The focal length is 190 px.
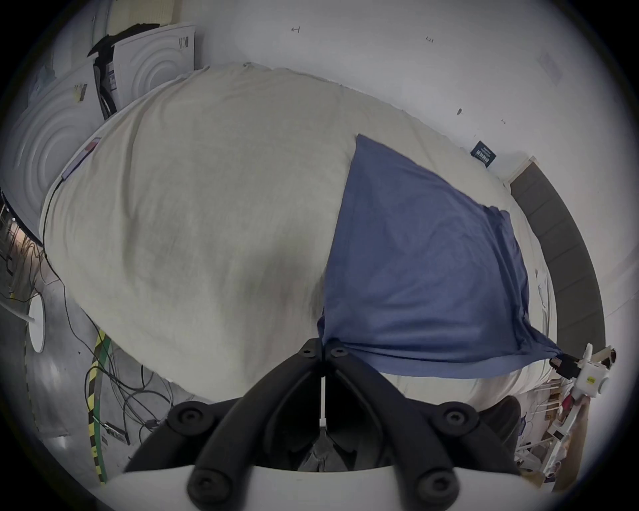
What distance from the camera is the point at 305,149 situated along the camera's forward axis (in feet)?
0.996

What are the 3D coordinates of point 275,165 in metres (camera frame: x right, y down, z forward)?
(-0.070, -0.143, 0.270)

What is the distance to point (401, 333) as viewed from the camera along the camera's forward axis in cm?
20.6

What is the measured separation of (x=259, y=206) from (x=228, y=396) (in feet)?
0.739

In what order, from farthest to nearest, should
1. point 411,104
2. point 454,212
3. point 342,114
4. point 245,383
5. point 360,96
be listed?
point 411,104
point 360,96
point 342,114
point 454,212
point 245,383

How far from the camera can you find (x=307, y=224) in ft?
0.780

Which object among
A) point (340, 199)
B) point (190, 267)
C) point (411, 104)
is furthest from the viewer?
point (411, 104)

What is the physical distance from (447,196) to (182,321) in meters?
0.546

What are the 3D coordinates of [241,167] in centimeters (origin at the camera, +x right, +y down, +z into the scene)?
(-11.9, -13.6, 25.3)

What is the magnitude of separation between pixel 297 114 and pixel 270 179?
25.0cm

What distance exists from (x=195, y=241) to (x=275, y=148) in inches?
8.07

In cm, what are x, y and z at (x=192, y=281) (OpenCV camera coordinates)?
(-13.9, 2.8, 17.6)

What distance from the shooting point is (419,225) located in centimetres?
29.3

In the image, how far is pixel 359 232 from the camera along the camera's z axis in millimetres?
252

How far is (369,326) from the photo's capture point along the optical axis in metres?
0.199

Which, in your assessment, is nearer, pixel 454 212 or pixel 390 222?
pixel 390 222

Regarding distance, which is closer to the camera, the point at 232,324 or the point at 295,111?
the point at 232,324

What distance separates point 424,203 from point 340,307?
27.4cm

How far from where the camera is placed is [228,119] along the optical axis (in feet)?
0.993

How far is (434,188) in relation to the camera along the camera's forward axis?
1.214 feet

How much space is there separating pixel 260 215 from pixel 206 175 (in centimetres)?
11.6

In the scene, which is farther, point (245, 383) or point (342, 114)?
point (342, 114)

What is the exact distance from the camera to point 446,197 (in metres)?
0.373
